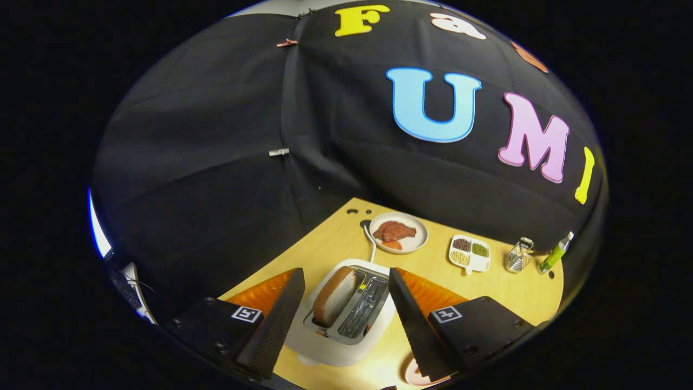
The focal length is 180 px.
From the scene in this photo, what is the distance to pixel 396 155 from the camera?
2.056 feet

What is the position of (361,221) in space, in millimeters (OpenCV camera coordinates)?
(33, 77, 617)

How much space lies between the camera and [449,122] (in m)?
0.464

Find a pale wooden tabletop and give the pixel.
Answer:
(520, 293)

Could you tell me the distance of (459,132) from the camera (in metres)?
0.465

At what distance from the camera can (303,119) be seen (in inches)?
28.13

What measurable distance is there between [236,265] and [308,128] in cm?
80.7

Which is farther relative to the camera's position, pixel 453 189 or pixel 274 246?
pixel 274 246

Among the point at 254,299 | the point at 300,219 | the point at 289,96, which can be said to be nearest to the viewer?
the point at 254,299

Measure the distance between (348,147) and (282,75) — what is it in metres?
0.554

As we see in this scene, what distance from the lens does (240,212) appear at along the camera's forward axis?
0.647 m

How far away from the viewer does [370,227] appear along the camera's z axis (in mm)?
556

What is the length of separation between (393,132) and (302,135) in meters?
0.419

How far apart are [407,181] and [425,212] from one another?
0.545ft

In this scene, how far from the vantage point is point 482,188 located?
505 millimetres

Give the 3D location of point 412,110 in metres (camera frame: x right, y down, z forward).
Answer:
(0.208, -0.360, 0.506)

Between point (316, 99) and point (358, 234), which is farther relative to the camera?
point (316, 99)

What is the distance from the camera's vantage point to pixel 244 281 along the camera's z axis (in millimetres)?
354

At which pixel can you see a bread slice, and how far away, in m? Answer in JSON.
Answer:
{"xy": [334, 295], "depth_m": 0.176}
